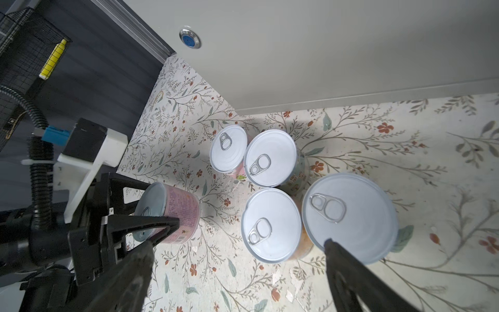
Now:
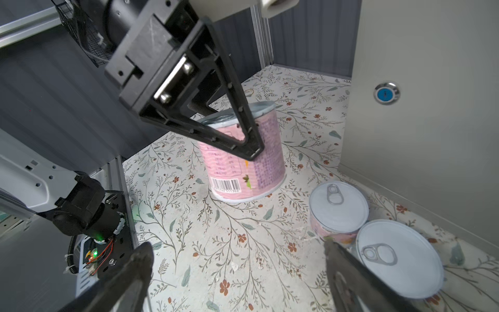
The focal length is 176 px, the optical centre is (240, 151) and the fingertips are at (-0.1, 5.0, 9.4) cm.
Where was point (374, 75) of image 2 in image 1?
[171, 30]
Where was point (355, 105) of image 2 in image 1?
[190, 60]
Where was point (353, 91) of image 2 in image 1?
[177, 50]
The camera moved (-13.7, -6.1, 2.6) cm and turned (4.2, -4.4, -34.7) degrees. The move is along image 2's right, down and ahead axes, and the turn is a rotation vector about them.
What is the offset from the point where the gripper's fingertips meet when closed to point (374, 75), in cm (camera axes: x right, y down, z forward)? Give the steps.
Same point in image 1: (171, 30)
Lens distortion: small
With the camera's turn undone = (171, 30) rotated by (-4.2, 4.4, 34.7) degrees = (260, 36)
Disparity in x = 260 - 374 = -114 px
Pixels from centre = 260 - 240 = 20 px
Depth = (focal length · move right - pixels from centre · move ahead) / disparity = (176 · (-13.7) - 20 · 2.6) / (-114) = (-2411.2 - 52) / (-114) = -2463.2 / (-114) = 21.6 cm
Right of the camera ≈ 16.5 cm
Down from the camera ≈ -8.8 cm
Offset = (right, down, depth) - fingertips = (16.5, -8.8, 21.6) - (-0.1, 5.0, 9.4) = (16.6, -13.8, 12.2) cm
Is that point where the fingertips would close? no
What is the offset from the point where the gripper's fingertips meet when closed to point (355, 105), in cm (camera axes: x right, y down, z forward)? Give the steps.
Same point in image 1: (190, 60)
Lens distortion: small
With the camera's turn undone = (190, 60) rotated by (-4.2, 4.4, 34.7) degrees = (259, 68)
Disparity in x = 259 - 355 = -96 px
Pixels from centre = 259 - 240 = 19 px
Depth = (focal length · move right - pixels from centre · move ahead) / disparity = (176 · (-13.7) - 19 · 2.6) / (-96) = (-2411.2 - 49.4) / (-96) = -2460.6 / (-96) = 25.6 cm
Right of the camera ≈ 16.9 cm
Down from the camera ≈ -6.3 cm
Offset = (right, down, depth) - fingertips = (16.9, -6.3, 25.6) - (-0.1, 5.0, 9.4) = (17.0, -11.3, 16.2) cm
Is that point where the fingertips would close? no
